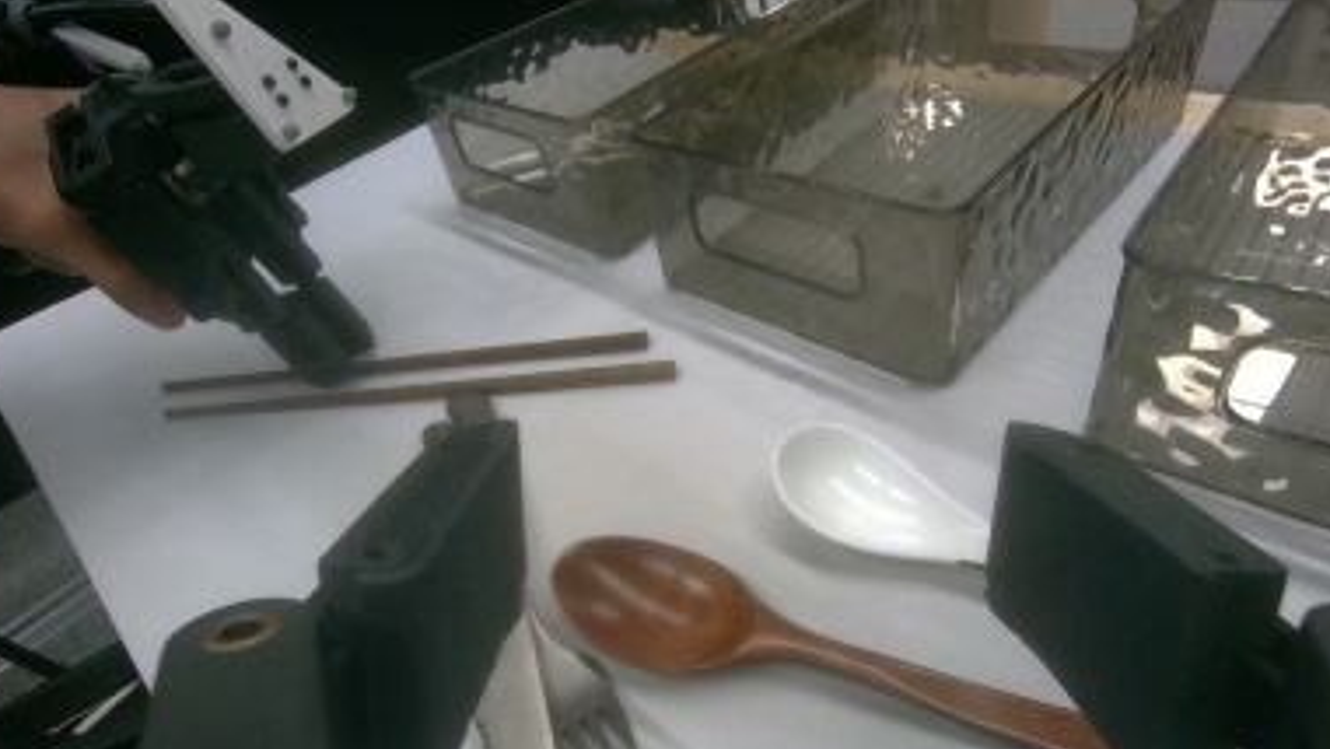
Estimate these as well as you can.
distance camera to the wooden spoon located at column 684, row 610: 22.0 cm
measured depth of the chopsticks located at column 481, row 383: 33.8 cm
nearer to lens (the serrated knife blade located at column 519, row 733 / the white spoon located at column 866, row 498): The serrated knife blade
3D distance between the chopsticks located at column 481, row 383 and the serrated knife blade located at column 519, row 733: 17.6 cm
